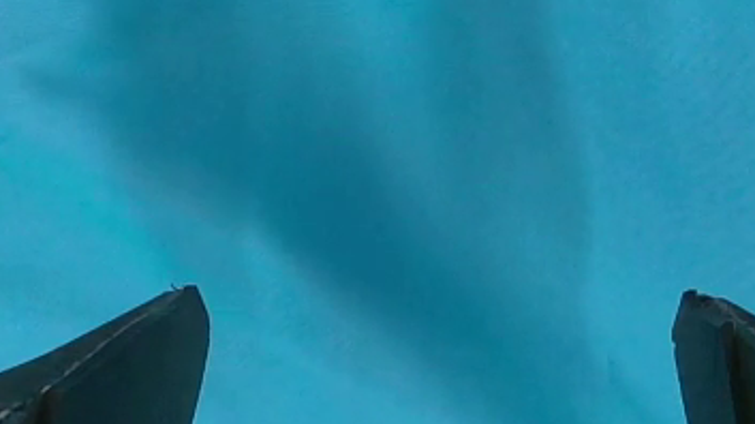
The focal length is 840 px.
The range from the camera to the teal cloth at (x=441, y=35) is 19 cm.
